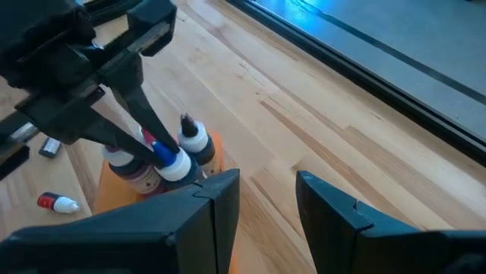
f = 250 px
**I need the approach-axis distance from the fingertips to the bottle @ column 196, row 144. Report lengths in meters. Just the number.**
0.114

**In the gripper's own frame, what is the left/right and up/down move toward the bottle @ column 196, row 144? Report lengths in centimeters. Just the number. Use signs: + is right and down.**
(-5.9, 3.0)

